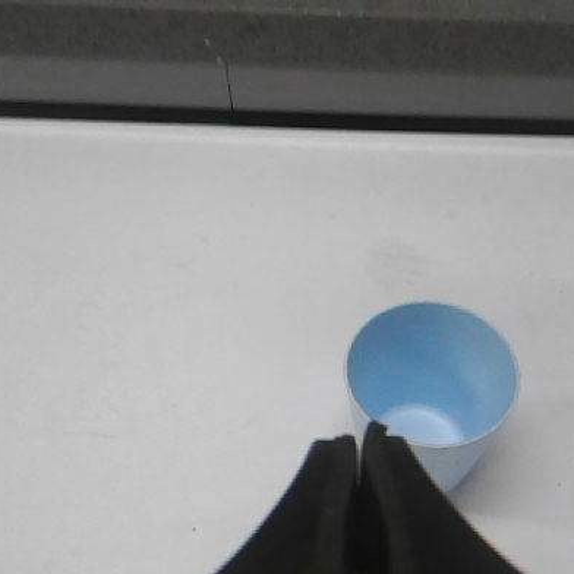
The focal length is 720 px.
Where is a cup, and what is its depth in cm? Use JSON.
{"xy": [432, 372], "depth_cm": 36.7}
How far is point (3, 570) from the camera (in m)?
0.34
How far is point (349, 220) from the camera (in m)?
0.47
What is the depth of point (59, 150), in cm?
50.8
